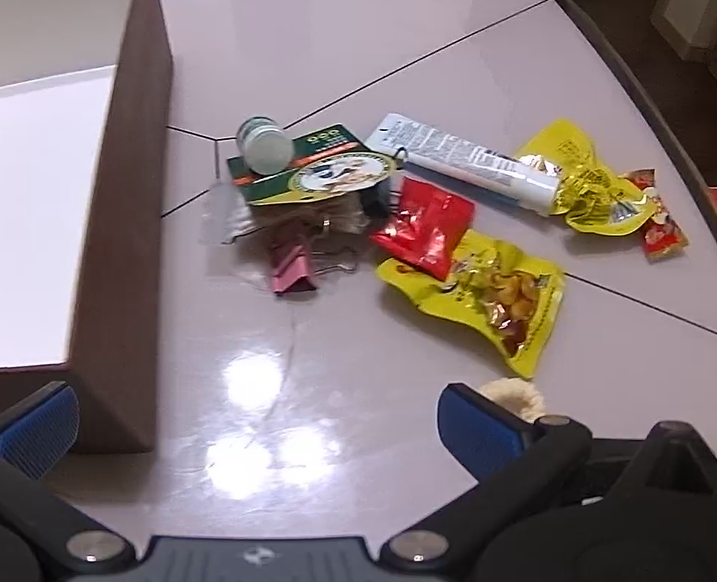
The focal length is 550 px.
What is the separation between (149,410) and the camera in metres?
0.262

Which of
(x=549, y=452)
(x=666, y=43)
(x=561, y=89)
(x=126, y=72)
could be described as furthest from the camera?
(x=666, y=43)

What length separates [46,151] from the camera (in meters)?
0.362

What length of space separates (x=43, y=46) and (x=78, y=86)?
0.049 metres

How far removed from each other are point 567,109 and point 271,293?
0.303 meters

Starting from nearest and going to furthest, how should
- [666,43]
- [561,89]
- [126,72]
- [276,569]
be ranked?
1. [276,569]
2. [126,72]
3. [561,89]
4. [666,43]

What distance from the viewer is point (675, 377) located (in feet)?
1.041

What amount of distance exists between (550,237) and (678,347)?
4.71 inches

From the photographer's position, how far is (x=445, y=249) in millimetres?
330

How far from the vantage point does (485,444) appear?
0.114 metres

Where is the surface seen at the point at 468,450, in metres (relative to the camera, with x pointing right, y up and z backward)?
(0.026, -0.037, -0.122)

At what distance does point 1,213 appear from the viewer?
330 millimetres

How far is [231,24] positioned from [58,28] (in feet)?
0.533

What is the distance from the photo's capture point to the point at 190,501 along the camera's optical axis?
0.258m

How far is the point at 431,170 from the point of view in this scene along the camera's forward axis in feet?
1.257

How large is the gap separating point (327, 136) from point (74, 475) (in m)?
0.274

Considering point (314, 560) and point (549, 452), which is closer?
point (314, 560)

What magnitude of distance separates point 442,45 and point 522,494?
464 mm

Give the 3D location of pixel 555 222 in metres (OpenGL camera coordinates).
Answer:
(0.140, 0.046, -0.370)

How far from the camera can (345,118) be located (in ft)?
1.320

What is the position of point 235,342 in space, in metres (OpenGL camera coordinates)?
(-0.069, -0.029, -0.305)

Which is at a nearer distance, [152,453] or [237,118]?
[152,453]

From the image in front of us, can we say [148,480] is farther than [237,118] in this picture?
No
